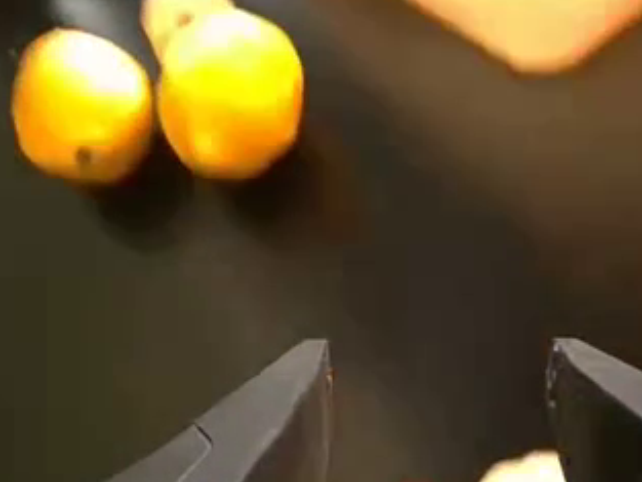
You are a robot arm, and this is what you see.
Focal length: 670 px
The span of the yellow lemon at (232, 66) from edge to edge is 4.9 cm.
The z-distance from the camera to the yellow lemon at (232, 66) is 22.6 cm.
